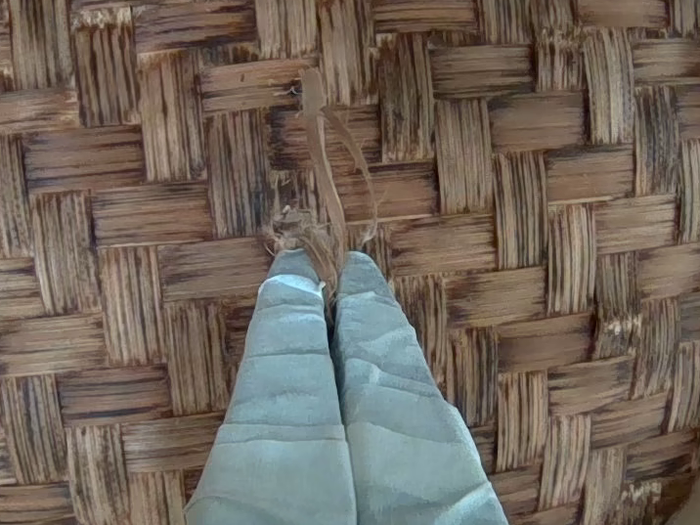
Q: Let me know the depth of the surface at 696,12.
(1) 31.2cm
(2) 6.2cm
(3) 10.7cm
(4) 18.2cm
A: 4
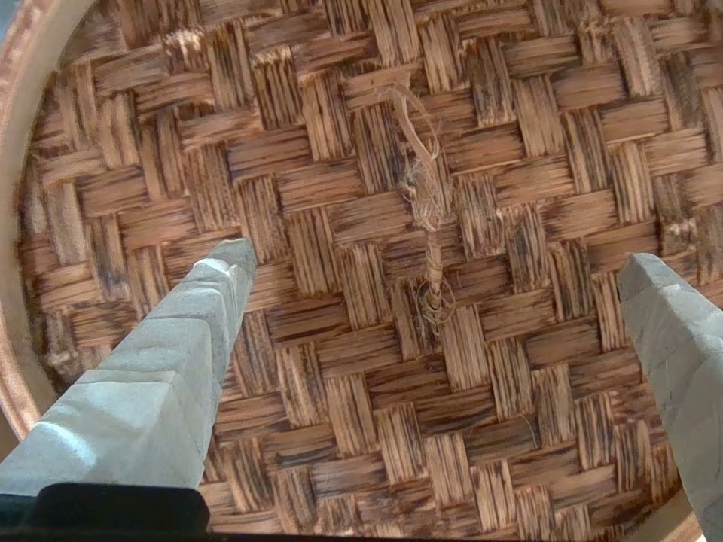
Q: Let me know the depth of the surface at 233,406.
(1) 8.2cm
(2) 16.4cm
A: 2
